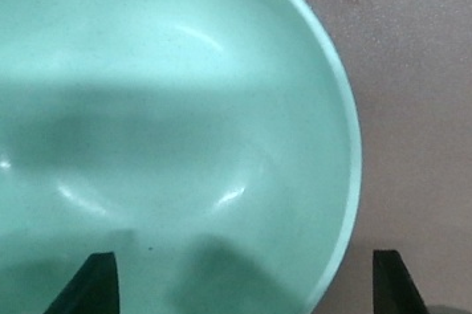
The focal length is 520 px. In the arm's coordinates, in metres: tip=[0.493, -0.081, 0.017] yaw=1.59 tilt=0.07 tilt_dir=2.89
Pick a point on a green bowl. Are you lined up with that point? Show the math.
Green bowl: pixel (94, 78)
Where the gripper would land: (245, 268)
Offset right in the image ≈ -0.050 m
Offset up in the image ≈ 0.061 m
Image right, in the arm's axes = (cos(yaw), sin(yaw)) = (cos(1.59), sin(1.59)) = (-0.019, 1.000)
Image up, in the arm's axes = (-sin(yaw), cos(yaw)) = (-1.000, -0.019)
Move = offset right × image right + offset up × image up = -0.050 × (-0.019, 1.000) + 0.061 × (-1.000, -0.019) = (-0.060, -0.051) m
Goal = tip + move = (0.493, -0.081) + (-0.060, -0.051) = (0.433, -0.132) m
Length of the move = √((-0.060)² + (-0.051)²) = 0.079 m
Lined up (within 0.02 m)? 0.079 ≥ 0.02, so no
